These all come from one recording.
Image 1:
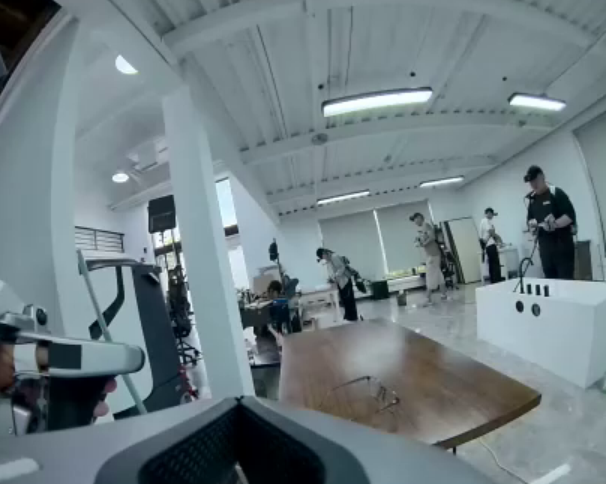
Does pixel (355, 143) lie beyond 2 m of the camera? Yes
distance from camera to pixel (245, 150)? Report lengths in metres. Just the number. 3.06
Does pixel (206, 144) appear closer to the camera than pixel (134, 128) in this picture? Yes
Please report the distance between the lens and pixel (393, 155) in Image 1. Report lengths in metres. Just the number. 4.24
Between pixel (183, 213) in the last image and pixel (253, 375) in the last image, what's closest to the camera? pixel (183, 213) in the last image
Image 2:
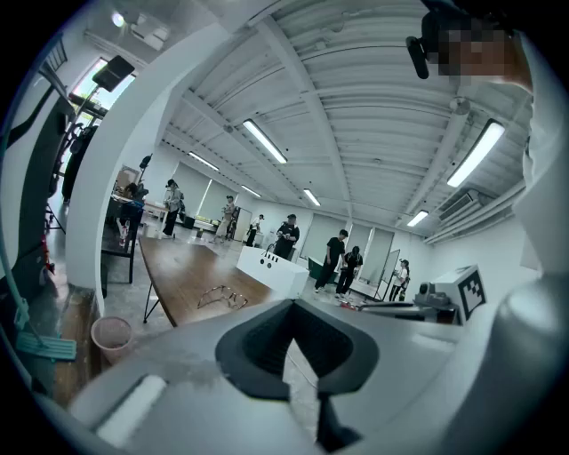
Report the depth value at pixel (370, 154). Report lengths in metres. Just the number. 1.95
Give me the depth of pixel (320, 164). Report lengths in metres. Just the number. 2.85
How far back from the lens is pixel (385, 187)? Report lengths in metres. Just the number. 2.64
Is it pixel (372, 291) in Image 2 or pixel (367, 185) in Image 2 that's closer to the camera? pixel (367, 185) in Image 2
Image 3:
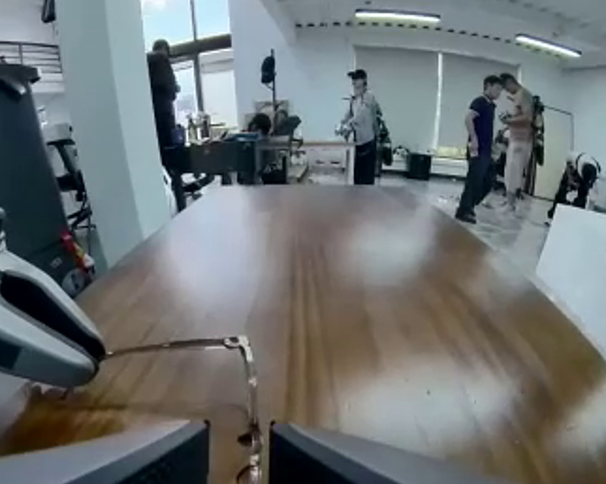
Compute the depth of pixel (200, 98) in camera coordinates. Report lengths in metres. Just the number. 5.65
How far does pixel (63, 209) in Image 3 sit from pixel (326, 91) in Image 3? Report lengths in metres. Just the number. 5.32
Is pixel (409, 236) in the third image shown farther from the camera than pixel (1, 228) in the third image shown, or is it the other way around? pixel (409, 236) in the third image shown
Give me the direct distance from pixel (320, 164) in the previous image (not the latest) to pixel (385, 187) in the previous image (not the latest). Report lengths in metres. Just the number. 1.60
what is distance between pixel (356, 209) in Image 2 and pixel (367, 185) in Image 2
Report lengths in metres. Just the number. 1.55
